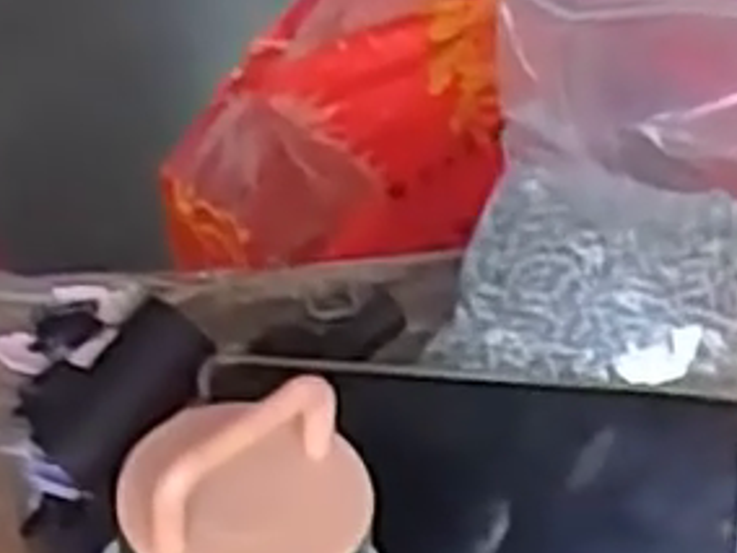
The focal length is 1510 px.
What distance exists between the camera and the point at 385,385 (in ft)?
1.489

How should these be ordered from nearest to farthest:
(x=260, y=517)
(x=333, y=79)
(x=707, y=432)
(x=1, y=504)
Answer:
(x=260, y=517) → (x=707, y=432) → (x=1, y=504) → (x=333, y=79)

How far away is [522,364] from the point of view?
1.470 feet

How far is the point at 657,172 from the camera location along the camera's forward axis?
0.506 m

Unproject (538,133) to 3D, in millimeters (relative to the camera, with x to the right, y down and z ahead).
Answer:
(53, -44, 479)

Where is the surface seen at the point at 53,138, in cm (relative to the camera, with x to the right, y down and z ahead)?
(-45.1, -19.7, 214.3)

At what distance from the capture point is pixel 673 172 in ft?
1.661

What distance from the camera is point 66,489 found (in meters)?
0.471

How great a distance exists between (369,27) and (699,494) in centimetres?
46.8

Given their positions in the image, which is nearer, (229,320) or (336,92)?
(229,320)

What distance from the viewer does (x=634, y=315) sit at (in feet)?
1.443

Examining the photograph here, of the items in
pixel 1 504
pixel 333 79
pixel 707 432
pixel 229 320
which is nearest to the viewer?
pixel 707 432

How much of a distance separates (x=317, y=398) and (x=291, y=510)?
0.028 m

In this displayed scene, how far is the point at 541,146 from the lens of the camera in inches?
18.98

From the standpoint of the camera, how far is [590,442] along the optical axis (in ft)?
1.413

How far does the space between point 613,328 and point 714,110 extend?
10.3cm

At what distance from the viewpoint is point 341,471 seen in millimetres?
366

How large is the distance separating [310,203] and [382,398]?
15.99 inches

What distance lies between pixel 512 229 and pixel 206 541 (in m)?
0.169

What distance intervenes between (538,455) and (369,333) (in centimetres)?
8.8

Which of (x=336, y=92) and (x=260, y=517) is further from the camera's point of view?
(x=336, y=92)

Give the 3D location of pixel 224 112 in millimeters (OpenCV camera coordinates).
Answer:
(-72, -81, 749)
